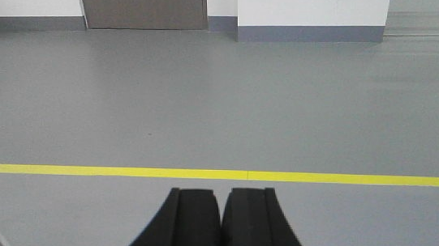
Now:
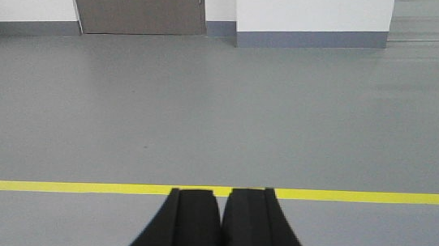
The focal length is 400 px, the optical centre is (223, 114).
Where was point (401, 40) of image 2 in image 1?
[397, 34]
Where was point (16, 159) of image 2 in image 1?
[26, 145]
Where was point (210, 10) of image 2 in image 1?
[212, 6]
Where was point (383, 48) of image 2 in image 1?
[380, 42]
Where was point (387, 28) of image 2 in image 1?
[384, 23]
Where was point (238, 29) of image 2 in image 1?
[239, 24]
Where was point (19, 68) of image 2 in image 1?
[27, 61]
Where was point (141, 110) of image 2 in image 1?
[145, 100]
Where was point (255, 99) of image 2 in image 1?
[255, 91]
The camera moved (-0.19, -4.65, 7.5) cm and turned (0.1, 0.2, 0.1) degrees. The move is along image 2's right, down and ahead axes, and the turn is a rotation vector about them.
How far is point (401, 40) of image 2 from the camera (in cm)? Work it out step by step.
Same point in image 1: (397, 34)
Lens distortion: small
Corrected for the turn = (397, 34) rotated by (-0.1, -0.2, -0.1) degrees = (395, 35)
Disparity in x = 395 − 401 = -6 px, too small to triangulate
Estimated depth ≈ 259.4 cm
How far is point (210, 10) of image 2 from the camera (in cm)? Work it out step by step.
Same point in image 1: (212, 6)
Lens distortion: small
Corrected for the turn = (212, 6) rotated by (-0.1, -0.2, -0.1) degrees = (210, 7)
Disparity in y = 7 − 10 = -3 px, too small to triangulate
Estimated depth ≈ 276.0 cm
